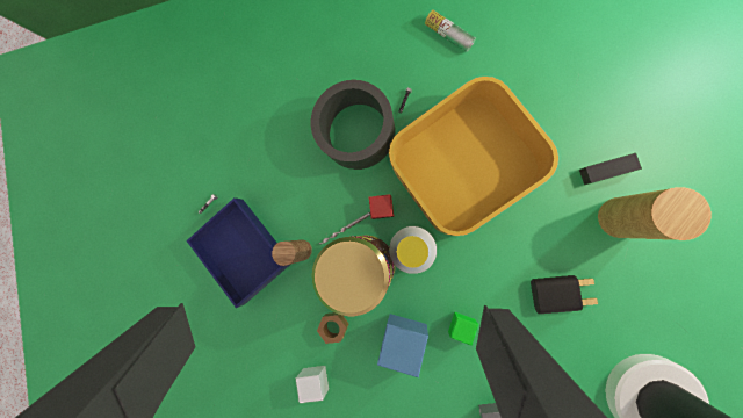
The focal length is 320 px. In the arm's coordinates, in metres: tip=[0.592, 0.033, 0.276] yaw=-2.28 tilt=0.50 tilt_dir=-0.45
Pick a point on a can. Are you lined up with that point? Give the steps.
Can: at (353, 274)
Where the gripper would land: (391, 257)
Error right in the image ≈ -0.033 m
Error up in the image ≈ -0.014 m
Image right, in the arm's axes = (cos(yaw), sin(yaw)) = (cos(-2.28), sin(-2.28)) = (-0.651, -0.759)
Image up, in the arm's axes = (-sin(yaw), cos(yaw)) = (0.759, -0.651)
Move = error right × image right + error up × image up = -0.033 × (-0.651, -0.759) + (-0.014) × (0.759, -0.651) = (0.011, 0.034) m
New position = tip + move = (0.592, 0.033) + (0.011, 0.034) = (0.603, 0.067) m
Distance to move = √(0.011² + 0.034²) = 0.036 m
Lined up (within 0.02 m)? 0.036 ≥ 0.02, so no
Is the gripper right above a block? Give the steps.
Block: at (381, 207)
Where the gripper would land: (391, 257)
Error right in the image ≈ -0.016 m
Error up in the image ≈ 0.056 m
Image right, in the arm's axes = (cos(yaw), sin(yaw)) = (cos(-2.28), sin(-2.28)) = (-0.651, -0.759)
Image up, in the arm's axes = (-sin(yaw), cos(yaw)) = (0.759, -0.651)
Move = error right × image right + error up × image up = -0.016 × (-0.651, -0.759) + 0.056 × (0.759, -0.651) = (0.053, -0.024) m
New position = tip + move = (0.592, 0.033) + (0.053, -0.024) = (0.645, 0.009) m
Distance to move = √(0.053² + (-0.024)²) = 0.058 m
Lined up (within 0.02 m)? 0.058 ≥ 0.02, so no
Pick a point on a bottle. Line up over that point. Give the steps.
Bottle: at (412, 250)
Where the gripper would land: (391, 257)
Error right in the image ≈ 0.022 m
Error up in the image ≈ 0.010 m
Image right, in the arm's axes = (cos(yaw), sin(yaw)) = (cos(-2.28), sin(-2.28)) = (-0.651, -0.759)
Image up, in the arm's axes = (-sin(yaw), cos(yaw)) = (0.759, -0.651)
Move = error right × image right + error up × image up = 0.022 × (-0.651, -0.759) + 0.010 × (0.759, -0.651) = (-0.007, -0.023) m
New position = tip + move = (0.592, 0.033) + (-0.007, -0.023) = (0.585, 0.010) m
Distance to move = √((-0.007)² + (-0.023)²) = 0.024 m
Lined up to begin with (within 0.02 m)? 0.024 ≥ 0.02, so no
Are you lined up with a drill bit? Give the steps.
Drill bit: at (347, 226)
Where the gripper would land: (391, 257)
Error right in the image ≈ -0.061 m
Error up in the image ≈ 0.032 m
Image right, in the arm's axes = (cos(yaw), sin(yaw)) = (cos(-2.28), sin(-2.28)) = (-0.651, -0.759)
Image up, in the arm's axes = (-sin(yaw), cos(yaw)) = (0.759, -0.651)
Move = error right × image right + error up × image up = -0.061 × (-0.651, -0.759) + 0.032 × (0.759, -0.651) = (0.064, 0.025) m
New position = tip + move = (0.592, 0.033) + (0.064, 0.025) = (0.656, 0.058) m
Distance to move = √(0.064² + 0.025²) = 0.069 m
Lined up (within 0.02 m)? 0.069 ≥ 0.02, so no
